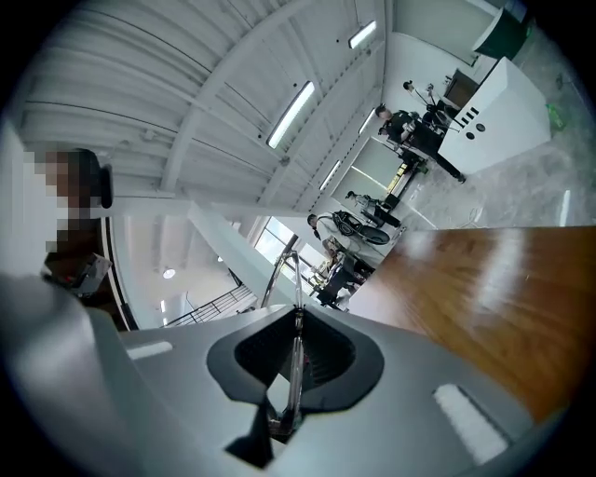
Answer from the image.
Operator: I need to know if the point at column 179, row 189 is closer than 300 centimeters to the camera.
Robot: yes
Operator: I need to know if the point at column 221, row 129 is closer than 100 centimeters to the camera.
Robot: no
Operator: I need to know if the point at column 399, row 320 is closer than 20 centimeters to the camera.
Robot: no
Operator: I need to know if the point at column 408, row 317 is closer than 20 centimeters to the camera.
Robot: no
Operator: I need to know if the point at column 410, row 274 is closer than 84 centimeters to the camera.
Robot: yes
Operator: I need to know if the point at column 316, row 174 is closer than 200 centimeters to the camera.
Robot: no
